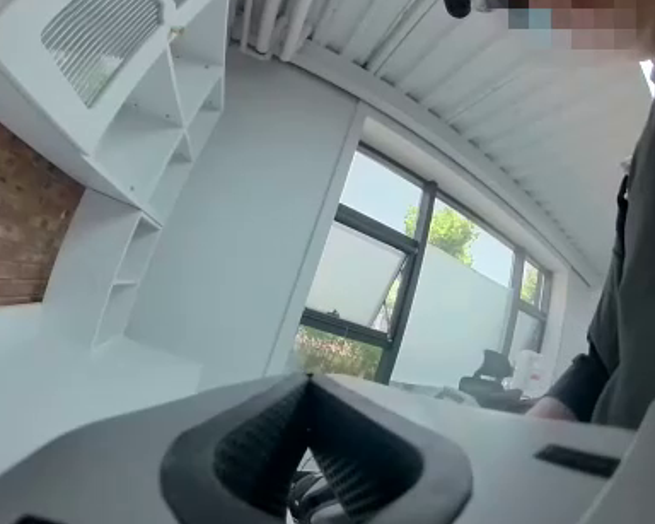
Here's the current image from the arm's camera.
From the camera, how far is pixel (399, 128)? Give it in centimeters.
194.3 cm

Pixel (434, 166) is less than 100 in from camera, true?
Yes

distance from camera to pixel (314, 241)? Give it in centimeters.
162.2 cm

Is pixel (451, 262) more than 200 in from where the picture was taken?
No

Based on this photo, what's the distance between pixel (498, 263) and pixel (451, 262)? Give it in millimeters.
871 mm

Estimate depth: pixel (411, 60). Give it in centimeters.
154.4 cm

